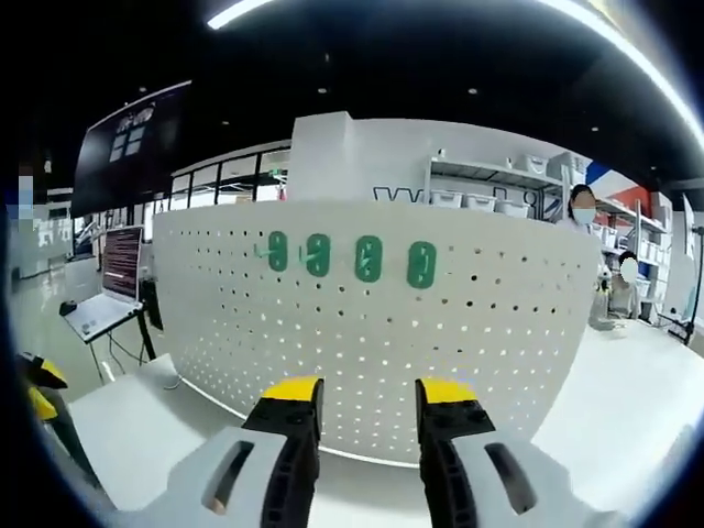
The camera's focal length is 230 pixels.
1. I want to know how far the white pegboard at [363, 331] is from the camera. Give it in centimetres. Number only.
23.9
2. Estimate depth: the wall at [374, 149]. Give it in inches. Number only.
100.7
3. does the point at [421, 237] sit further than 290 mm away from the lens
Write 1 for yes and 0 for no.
0
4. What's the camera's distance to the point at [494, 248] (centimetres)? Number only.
19.5
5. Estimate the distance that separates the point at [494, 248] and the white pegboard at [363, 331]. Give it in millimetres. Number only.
156
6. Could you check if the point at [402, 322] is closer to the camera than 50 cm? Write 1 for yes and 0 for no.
1
